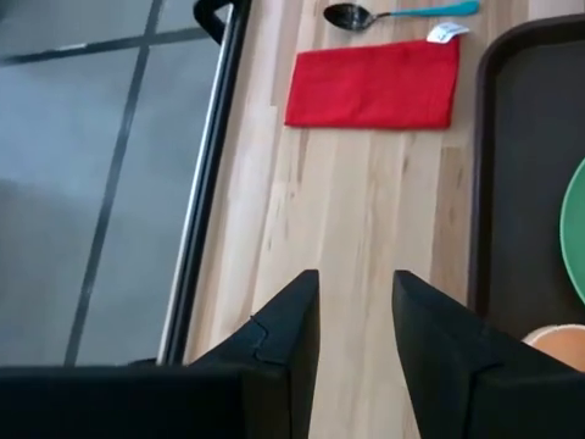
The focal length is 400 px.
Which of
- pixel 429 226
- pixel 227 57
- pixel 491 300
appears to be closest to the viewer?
pixel 491 300

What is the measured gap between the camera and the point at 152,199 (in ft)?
5.961

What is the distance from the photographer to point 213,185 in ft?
1.955

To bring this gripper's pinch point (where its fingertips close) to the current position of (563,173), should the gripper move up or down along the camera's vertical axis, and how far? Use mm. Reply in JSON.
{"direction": "up", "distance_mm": 68}

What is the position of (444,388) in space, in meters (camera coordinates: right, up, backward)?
(0.027, -0.031, -0.069)

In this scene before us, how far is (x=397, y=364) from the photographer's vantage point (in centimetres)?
42.5

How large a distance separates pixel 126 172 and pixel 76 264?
494 mm

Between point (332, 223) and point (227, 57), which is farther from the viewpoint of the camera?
point (227, 57)

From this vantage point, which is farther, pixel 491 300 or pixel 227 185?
pixel 227 185

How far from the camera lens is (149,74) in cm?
204.2

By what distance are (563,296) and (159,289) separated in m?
1.562

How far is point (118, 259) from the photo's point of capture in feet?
5.995

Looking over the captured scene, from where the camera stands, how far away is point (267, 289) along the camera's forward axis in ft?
1.705

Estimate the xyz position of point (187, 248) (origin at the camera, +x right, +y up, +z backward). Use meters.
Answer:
(-0.149, -0.041, -0.578)

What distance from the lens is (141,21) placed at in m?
2.195

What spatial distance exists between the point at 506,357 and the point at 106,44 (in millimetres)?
2647

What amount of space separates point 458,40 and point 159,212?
1535 millimetres

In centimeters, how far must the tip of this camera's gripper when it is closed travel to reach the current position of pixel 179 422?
7.7

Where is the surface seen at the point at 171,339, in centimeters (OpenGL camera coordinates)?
(-16.6, -16.5, -55.5)

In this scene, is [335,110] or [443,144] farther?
[335,110]

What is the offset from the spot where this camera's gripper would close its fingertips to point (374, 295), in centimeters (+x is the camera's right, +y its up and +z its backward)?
(7.7, -6.9, -34.6)

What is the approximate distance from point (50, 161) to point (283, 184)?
2135mm

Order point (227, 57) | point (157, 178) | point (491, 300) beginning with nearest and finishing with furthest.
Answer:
point (491, 300)
point (227, 57)
point (157, 178)

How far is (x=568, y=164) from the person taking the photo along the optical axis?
392 mm

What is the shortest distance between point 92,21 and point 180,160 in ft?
4.168

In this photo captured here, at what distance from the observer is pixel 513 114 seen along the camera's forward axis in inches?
16.91

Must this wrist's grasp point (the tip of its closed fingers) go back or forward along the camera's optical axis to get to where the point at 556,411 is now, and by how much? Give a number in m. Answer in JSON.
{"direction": "back", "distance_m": 0.069}
